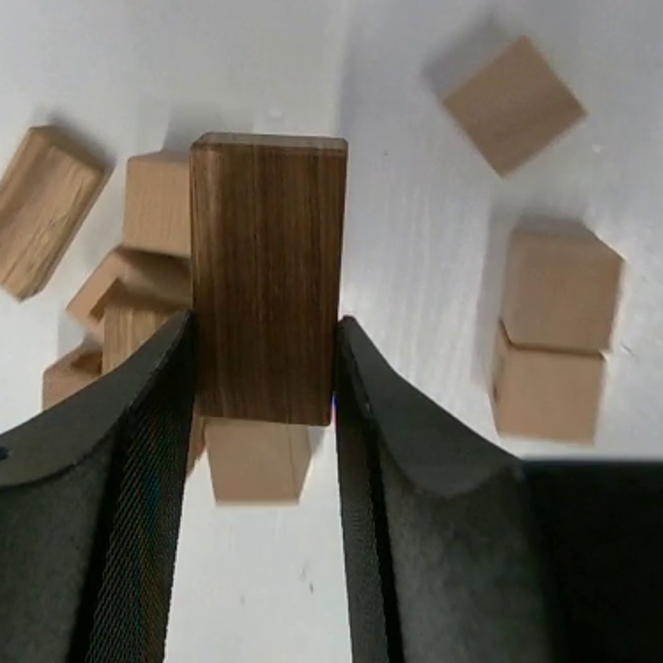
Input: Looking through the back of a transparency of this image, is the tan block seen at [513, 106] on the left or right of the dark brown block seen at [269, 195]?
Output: left
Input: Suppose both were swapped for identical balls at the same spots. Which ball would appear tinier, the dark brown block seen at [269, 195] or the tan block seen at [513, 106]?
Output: the tan block
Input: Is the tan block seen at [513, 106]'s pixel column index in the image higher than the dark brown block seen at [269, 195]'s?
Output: yes
